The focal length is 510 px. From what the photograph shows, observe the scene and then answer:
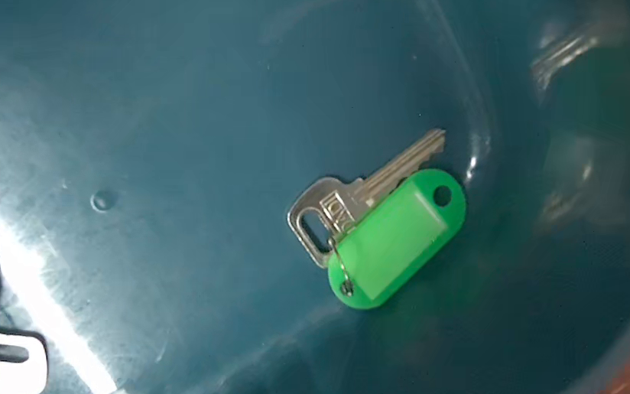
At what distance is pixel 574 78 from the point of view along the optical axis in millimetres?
116

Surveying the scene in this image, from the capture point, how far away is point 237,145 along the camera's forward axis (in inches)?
5.91

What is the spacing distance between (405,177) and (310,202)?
3.0cm

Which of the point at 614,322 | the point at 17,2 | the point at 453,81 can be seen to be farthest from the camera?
the point at 453,81

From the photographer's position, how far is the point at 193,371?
166mm

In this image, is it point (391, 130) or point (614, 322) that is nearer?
point (614, 322)

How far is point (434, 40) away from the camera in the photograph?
150 mm

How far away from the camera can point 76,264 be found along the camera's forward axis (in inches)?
5.96

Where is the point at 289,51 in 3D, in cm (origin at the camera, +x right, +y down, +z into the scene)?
(-0.8, -3.9, 14.6)

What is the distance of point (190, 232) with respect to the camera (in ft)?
0.507

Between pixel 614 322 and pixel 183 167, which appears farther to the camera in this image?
pixel 183 167

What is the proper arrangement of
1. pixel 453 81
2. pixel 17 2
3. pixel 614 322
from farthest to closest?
pixel 453 81 → pixel 17 2 → pixel 614 322

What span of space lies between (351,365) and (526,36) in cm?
9.3

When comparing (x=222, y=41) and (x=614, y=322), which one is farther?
(x=222, y=41)

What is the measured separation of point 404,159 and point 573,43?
59 mm

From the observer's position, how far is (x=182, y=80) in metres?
0.143

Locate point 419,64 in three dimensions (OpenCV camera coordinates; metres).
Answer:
(0.030, -0.037, 0.153)

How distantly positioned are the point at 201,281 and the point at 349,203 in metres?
0.051

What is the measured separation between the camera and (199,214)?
6.05 inches

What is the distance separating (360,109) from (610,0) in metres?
0.071

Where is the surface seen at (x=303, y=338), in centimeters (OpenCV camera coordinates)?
(-0.4, 4.1, 16.4)

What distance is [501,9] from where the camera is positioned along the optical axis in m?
0.126

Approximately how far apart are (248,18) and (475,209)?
3.40 inches
